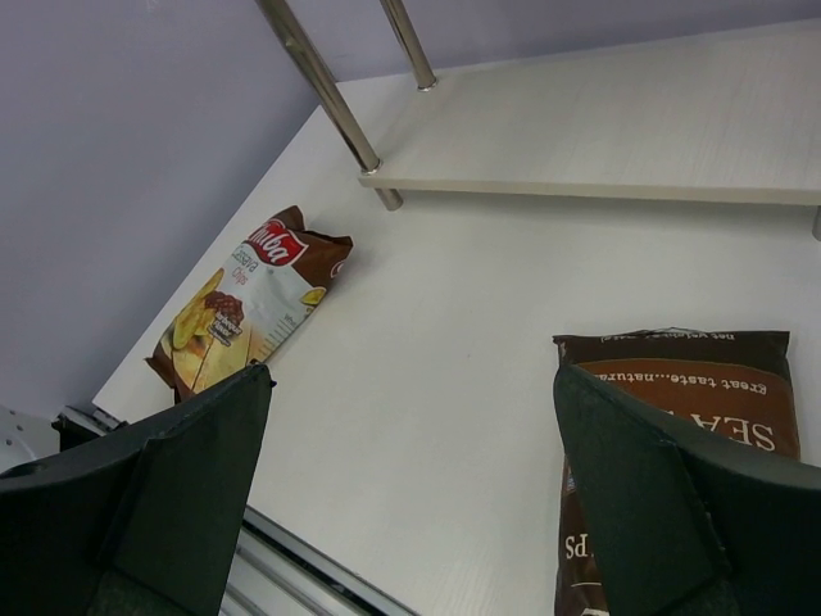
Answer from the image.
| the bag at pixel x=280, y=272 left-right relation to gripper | Left |
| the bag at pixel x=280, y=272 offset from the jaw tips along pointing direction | 31.9 cm |
